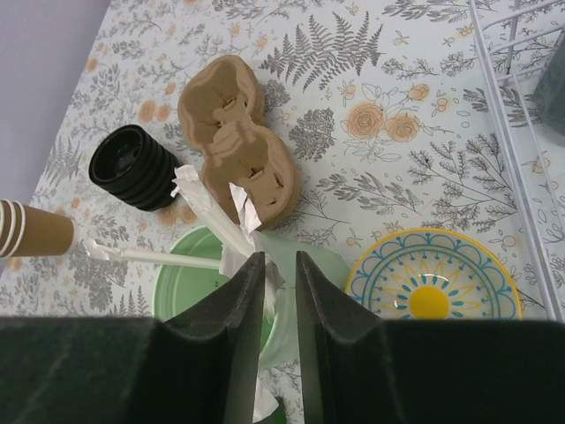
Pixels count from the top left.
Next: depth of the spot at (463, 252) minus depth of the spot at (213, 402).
19.7 cm
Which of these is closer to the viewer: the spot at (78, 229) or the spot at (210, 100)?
the spot at (210, 100)
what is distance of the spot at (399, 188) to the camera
33.3 cm
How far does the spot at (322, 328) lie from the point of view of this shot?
7.1 cm
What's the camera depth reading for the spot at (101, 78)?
63.2 cm
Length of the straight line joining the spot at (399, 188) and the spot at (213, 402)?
30.5 cm
